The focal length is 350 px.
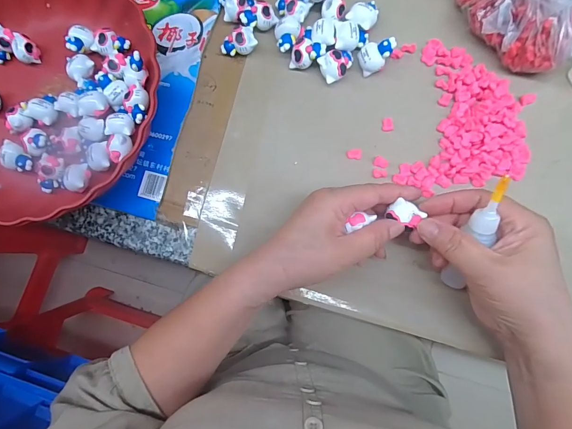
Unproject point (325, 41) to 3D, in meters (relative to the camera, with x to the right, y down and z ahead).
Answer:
(0.034, -0.159, 0.332)

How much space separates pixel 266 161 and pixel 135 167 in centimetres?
12.8

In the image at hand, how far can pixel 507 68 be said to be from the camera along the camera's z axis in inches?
13.35

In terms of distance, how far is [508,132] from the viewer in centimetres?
32.5

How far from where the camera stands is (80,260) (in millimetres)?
1046

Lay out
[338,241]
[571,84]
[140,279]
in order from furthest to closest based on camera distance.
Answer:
1. [140,279]
2. [571,84]
3. [338,241]

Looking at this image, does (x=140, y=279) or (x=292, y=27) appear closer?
(x=292, y=27)

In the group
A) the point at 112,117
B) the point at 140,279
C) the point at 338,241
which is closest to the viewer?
the point at 338,241

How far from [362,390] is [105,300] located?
0.968m

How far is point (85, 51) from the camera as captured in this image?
0.322m

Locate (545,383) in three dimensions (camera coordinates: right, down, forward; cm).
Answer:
(17.6, 11.7, 26.5)

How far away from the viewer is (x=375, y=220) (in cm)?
28.1

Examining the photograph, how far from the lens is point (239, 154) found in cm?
33.5

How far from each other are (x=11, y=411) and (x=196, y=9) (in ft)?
1.648

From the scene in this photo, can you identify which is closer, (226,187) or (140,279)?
(226,187)

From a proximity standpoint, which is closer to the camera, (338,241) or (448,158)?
(338,241)

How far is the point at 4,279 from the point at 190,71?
1.305 meters

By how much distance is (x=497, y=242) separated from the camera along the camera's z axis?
0.266m

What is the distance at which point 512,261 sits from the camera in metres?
0.251

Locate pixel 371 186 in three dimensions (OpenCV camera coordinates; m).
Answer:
(0.062, -0.021, 0.276)

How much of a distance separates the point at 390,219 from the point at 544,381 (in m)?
0.149

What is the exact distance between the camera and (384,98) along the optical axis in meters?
0.342

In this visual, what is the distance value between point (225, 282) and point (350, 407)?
13.2 centimetres
